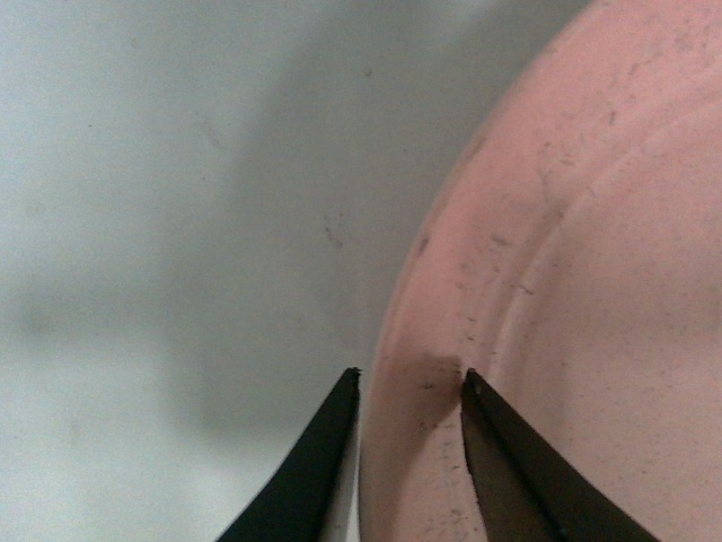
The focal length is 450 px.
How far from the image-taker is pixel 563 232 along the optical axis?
99mm

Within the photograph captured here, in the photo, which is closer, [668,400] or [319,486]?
[319,486]

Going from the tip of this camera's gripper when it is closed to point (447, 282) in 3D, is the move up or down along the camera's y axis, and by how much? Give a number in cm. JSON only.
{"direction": "up", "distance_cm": 2.0}

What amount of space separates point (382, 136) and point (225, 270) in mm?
48

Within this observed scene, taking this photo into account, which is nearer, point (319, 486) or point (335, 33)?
point (319, 486)

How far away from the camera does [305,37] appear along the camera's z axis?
0.329 ft

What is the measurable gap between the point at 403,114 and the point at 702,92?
0.216 ft

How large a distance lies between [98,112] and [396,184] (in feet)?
0.226

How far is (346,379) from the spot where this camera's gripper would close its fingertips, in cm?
1.6

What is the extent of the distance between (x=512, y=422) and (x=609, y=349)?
0.131 feet

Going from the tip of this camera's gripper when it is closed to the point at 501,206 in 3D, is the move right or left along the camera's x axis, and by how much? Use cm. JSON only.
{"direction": "right", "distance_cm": 2.1}

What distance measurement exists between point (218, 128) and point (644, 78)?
3.70 inches

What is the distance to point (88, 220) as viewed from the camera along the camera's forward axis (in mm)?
103

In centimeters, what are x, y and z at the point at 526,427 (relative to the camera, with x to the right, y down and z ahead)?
(2.9, 2.6, 7.9)

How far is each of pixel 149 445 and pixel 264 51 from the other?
0.097 meters

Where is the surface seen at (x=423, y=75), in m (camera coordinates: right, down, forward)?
(0.014, -0.046, 0.102)

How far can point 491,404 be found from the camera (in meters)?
0.087

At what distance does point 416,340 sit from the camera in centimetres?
9.6

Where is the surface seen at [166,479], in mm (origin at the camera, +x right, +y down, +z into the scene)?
(-49, 50, 112)

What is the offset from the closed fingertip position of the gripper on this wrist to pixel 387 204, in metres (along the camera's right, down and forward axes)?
(-0.003, -0.038, 0.004)

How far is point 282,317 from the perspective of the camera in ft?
0.354

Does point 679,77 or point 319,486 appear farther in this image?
point 679,77

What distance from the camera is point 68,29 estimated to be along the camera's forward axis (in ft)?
0.320

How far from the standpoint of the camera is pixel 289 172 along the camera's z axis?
0.104 m

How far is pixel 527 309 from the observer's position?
10.0cm
